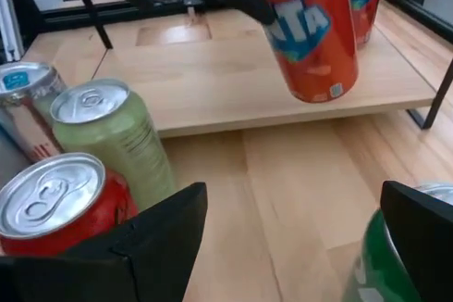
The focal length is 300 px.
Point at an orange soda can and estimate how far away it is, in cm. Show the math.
Location: (310, 33)
Edge pixels: (269, 40), (352, 29)
Size in the image = sqrt((352 - 269)^2 + (40 - 29)^2) = 84 px
Real size ≈ 6.1 cm
Distance = focal length * real size / size in the image = 300 * 6.1 / 84 = 21.8 cm
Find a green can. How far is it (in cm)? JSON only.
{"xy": [102, 128], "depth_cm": 20.4}
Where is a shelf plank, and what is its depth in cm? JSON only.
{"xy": [209, 83], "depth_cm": 36.0}
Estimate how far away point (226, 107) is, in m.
0.327
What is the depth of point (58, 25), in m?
0.595
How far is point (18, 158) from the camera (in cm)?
23.7
